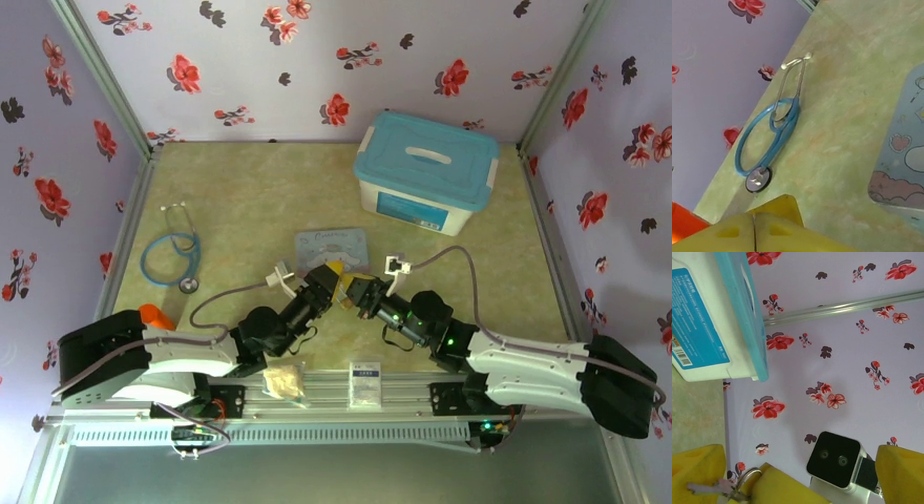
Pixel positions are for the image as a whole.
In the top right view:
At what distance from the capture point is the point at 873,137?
0.414 meters

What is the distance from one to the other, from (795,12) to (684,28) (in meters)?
0.302

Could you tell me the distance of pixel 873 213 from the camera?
35.4cm

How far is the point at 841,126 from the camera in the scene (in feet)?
1.548

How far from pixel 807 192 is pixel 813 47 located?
0.341 meters

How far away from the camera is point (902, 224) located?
32.5 cm

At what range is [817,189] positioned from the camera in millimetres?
434

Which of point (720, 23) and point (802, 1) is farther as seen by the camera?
point (802, 1)

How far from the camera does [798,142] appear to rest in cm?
52.5

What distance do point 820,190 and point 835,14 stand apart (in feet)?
1.359

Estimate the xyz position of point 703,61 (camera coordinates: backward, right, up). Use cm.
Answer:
(-74.2, -20.9, 14.4)

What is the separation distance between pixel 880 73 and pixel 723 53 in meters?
0.415

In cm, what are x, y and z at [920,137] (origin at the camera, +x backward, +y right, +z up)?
(-26.2, 8.6, -0.8)

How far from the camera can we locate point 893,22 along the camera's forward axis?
20.67 inches

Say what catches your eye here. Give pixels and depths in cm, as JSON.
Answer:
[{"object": "stethoscope", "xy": [768, 140], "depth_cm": 59.7}]

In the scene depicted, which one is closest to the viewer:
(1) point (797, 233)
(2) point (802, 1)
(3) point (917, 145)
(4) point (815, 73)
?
(1) point (797, 233)

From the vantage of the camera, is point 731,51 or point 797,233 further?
point 731,51

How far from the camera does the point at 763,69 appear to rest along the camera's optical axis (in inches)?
32.61
